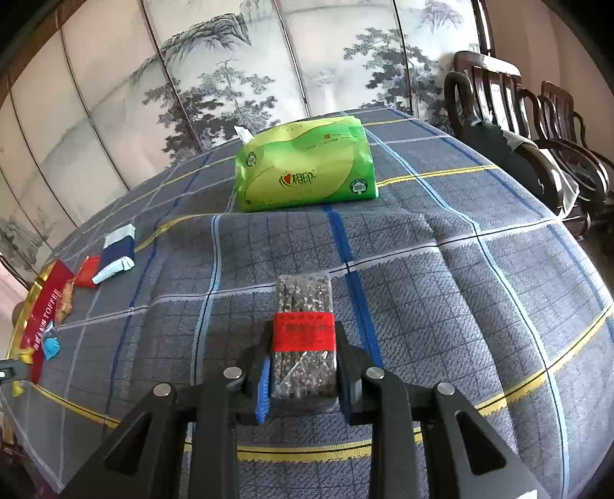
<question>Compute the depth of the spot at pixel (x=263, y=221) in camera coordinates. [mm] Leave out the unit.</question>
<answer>186</answer>
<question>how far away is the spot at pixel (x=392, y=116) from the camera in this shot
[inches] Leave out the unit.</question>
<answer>14.9</answer>
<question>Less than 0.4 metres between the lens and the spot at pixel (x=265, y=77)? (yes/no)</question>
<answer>no</answer>
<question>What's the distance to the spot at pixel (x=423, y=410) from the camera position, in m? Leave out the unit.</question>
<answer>0.061</answer>
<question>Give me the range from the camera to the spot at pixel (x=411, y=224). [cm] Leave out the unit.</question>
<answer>15.3</answer>
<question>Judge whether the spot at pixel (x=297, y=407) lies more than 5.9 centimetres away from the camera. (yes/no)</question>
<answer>yes</answer>
